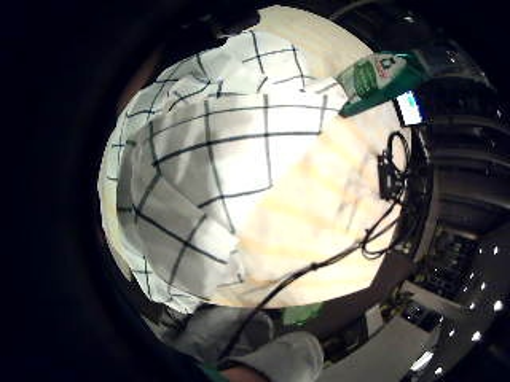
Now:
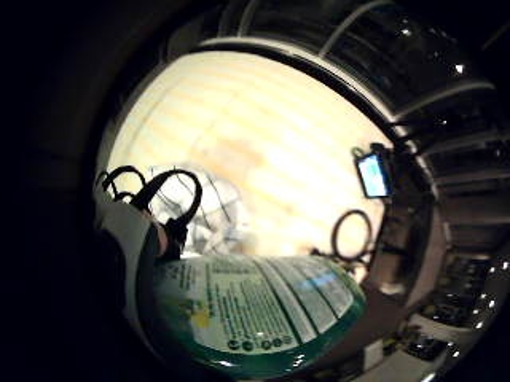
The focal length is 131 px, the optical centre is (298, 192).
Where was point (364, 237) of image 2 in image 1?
[404, 159]
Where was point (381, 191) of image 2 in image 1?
[416, 119]
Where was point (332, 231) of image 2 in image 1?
[389, 141]
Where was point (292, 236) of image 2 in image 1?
[369, 133]
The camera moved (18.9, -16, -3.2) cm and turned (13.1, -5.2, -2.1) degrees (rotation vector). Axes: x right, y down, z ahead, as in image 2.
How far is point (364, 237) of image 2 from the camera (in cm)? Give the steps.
In image 1: (404, 159)
Lens distortion: too large to triangulate
Depth by eye ≈ 34.6 cm
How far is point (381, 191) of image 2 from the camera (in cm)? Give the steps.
In image 1: (416, 119)
Lens distortion: too large to triangulate
Depth by eye ≈ 29.3 cm
